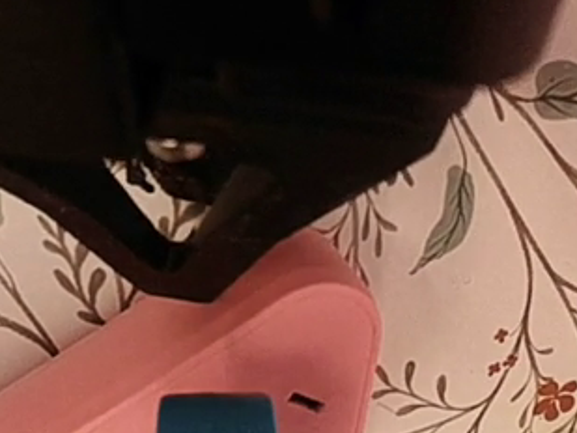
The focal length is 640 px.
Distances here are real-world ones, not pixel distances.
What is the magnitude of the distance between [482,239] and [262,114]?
0.110 meters

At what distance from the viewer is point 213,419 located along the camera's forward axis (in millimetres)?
83

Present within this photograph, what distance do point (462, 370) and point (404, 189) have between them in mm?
55

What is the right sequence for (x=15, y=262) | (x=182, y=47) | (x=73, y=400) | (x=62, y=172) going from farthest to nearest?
(x=15, y=262)
(x=73, y=400)
(x=62, y=172)
(x=182, y=47)

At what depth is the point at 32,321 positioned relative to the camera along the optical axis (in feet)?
0.467

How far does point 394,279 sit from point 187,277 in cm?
6.1

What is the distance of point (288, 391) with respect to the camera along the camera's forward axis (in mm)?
120

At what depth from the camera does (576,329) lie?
16.4 centimetres

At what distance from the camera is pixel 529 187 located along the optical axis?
14.6 centimetres

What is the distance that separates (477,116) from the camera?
0.453 feet

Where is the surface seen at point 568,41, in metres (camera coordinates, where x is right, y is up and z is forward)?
(0.066, 0.039, 0.135)

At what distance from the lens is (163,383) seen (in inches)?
4.35

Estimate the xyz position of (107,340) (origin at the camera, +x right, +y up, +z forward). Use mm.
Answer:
(-36, -25, 123)

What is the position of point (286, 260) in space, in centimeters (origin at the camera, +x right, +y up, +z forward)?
(0.0, -0.8, 11.9)

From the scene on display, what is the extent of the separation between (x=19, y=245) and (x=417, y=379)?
0.104 meters

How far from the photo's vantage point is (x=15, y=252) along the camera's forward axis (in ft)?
0.445

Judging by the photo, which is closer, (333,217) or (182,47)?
(182,47)

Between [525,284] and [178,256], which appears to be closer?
[178,256]

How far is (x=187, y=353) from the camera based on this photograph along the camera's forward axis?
0.366 ft

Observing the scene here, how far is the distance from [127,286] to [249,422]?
0.068 metres

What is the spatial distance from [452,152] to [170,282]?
7.1cm

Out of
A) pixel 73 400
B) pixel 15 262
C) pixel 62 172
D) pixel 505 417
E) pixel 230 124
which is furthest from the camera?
pixel 505 417
